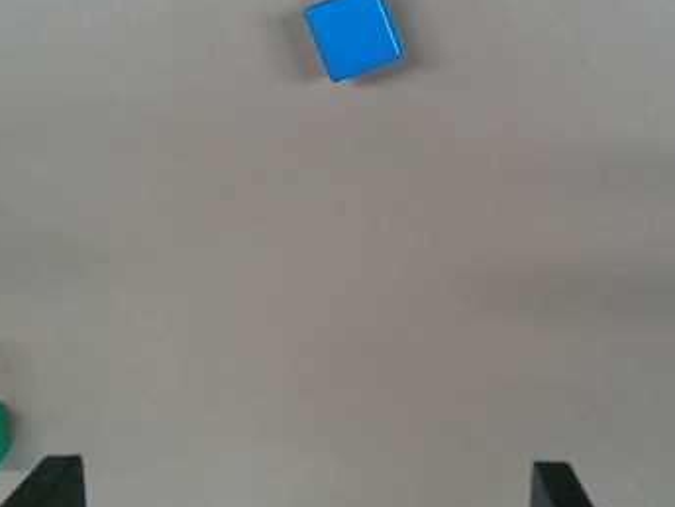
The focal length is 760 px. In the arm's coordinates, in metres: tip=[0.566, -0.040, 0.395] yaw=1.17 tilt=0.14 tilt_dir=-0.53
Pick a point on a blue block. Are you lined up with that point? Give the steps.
Blue block: at (354, 32)
Spot straight below the gripper: (355, 149)
Error right in the picture ~ 0.001 m
Error up in the picture ~ 0.084 m
Picture right, in the arm's axes = (cos(yaw), sin(yaw)) = (cos(1.17), sin(1.17)) = (0.390, 0.921)
Picture up, in the arm's axes = (-sin(yaw), cos(yaw)) = (-0.921, 0.390)
Move = error right * picture right + error up * picture up = 0.001 * (0.390, 0.921) + 0.084 * (-0.921, 0.390) = (-0.077, 0.034) m
New position = tip + move = (0.566, -0.040) + (-0.077, 0.034) = (0.489, -0.006) m
Length of the move = sqrt((-0.077)**2 + 0.034**2) = 0.084 m
Lined up (within 0.02 m)? 0.084 >= 0.02, so no
